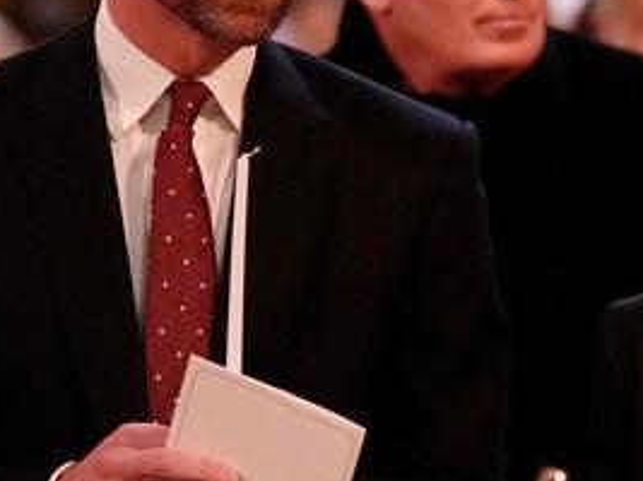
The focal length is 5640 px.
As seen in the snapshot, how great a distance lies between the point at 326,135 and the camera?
746 centimetres

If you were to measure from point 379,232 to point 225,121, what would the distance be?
271mm

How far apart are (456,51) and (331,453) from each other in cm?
339

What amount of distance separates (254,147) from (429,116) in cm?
32

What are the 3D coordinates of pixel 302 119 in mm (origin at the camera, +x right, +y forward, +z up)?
(-25, 7463, 161)

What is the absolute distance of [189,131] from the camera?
743 centimetres

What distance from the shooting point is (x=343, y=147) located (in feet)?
24.4

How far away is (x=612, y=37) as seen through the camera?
12.9 metres

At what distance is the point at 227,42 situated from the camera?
7.34 metres

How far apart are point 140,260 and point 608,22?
575 centimetres

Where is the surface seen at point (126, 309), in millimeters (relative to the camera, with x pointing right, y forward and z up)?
(-249, 7210, -88)

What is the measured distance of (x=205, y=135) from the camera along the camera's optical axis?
7.48m

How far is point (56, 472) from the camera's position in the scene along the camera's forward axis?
6.92 m

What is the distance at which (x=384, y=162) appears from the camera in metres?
7.45

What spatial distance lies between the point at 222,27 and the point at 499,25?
2431 mm

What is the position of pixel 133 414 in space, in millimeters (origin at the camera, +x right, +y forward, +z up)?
(-237, 7135, -221)

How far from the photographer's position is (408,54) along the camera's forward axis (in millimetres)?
9937
